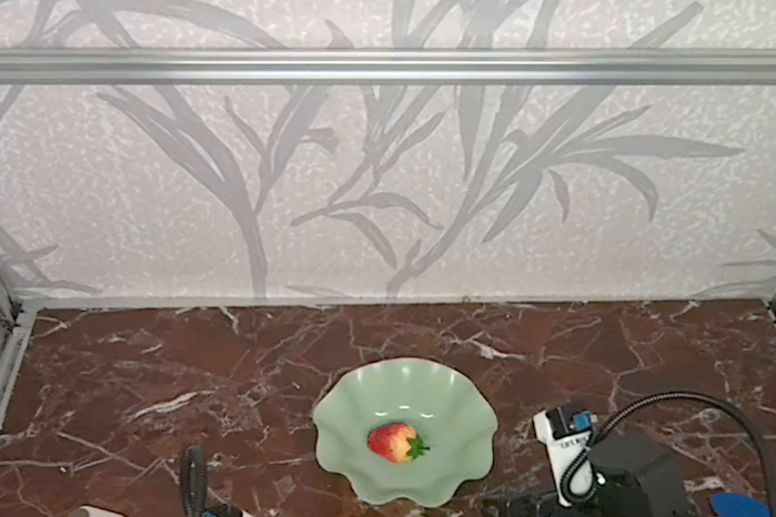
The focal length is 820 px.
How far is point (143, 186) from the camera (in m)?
1.115
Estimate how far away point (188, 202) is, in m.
1.140
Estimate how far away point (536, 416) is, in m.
0.781
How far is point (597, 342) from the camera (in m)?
1.202
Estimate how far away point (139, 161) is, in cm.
108.5
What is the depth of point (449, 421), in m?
1.074
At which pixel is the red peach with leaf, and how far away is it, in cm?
(399, 444), 103.0 cm
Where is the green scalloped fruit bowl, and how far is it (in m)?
(445, 409), 1.083 m
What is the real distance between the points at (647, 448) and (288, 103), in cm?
63.3
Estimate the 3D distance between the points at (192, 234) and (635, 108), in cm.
62.7
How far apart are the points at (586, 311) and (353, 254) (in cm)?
36.3
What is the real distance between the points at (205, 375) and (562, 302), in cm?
54.8
